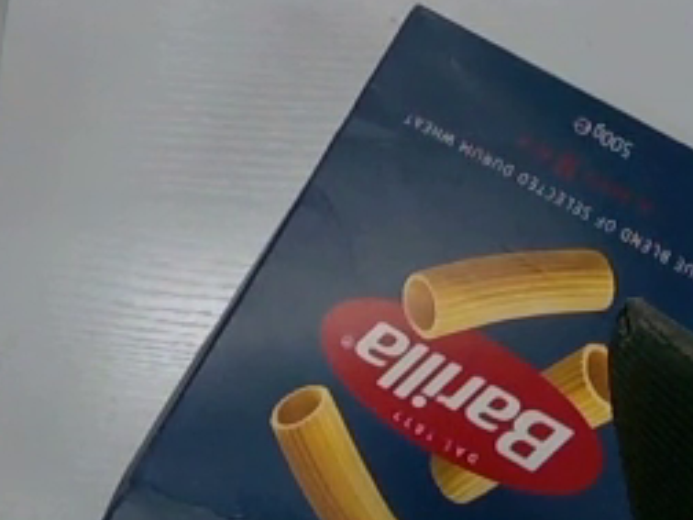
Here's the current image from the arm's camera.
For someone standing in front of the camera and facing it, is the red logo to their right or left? left
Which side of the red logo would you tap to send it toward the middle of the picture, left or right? right
